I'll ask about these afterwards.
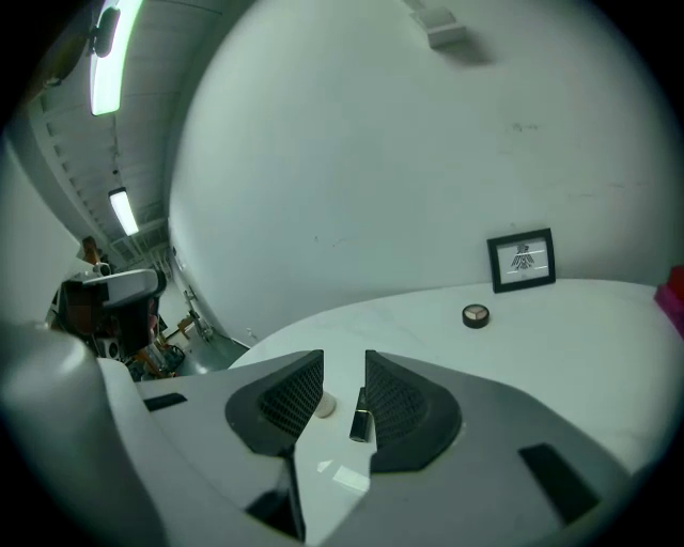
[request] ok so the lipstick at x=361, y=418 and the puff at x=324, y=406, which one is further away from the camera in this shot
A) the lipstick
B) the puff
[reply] B
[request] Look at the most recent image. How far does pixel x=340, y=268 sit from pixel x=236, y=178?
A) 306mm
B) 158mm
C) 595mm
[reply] C
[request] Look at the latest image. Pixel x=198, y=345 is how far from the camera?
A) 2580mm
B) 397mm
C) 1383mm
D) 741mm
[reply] A
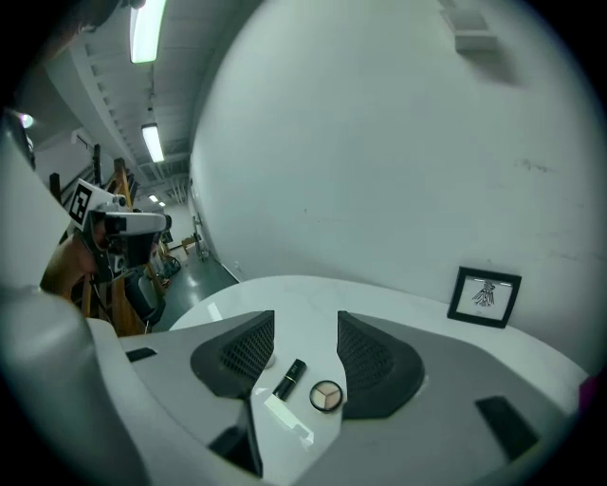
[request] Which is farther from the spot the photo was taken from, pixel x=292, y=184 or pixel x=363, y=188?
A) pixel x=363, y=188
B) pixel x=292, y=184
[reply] B
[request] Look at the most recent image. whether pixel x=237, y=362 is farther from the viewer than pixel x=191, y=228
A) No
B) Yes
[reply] A
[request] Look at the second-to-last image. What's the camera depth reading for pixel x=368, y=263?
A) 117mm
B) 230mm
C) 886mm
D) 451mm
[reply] D
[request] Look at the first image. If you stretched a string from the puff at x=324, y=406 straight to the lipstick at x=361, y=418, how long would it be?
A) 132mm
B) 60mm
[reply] B
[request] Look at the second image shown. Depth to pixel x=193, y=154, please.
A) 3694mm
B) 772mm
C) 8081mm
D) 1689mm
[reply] D
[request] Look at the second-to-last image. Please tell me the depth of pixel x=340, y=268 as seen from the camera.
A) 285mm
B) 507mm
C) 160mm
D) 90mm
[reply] B
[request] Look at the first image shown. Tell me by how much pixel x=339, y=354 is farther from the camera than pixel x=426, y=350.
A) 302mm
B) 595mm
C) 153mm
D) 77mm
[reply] D
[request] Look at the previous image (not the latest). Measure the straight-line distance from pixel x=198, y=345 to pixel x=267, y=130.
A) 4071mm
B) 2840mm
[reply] A
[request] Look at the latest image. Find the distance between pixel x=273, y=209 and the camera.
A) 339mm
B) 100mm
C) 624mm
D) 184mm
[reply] C
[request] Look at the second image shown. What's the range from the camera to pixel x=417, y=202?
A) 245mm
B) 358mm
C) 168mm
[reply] A
